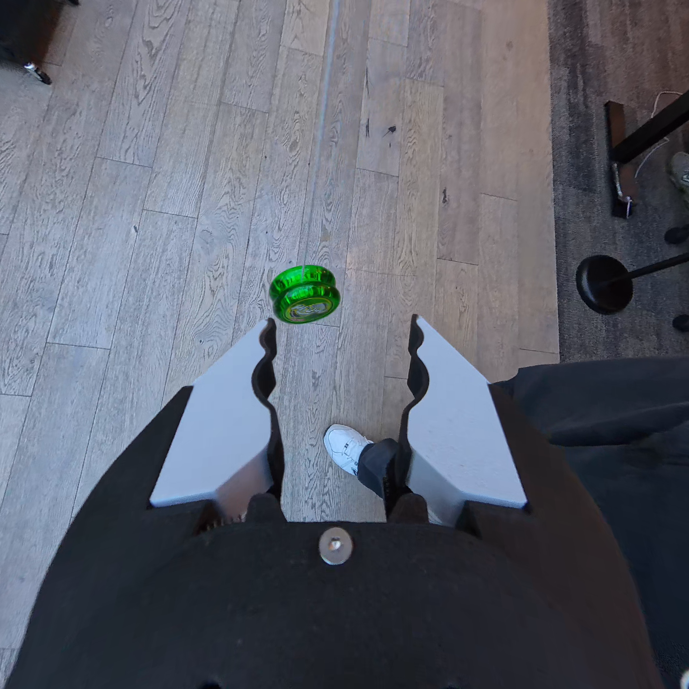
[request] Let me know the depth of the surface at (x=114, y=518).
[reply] 5.8 cm.
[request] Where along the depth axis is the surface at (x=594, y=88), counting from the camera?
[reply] 133.5 cm.
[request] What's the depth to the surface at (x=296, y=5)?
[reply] 113.1 cm.
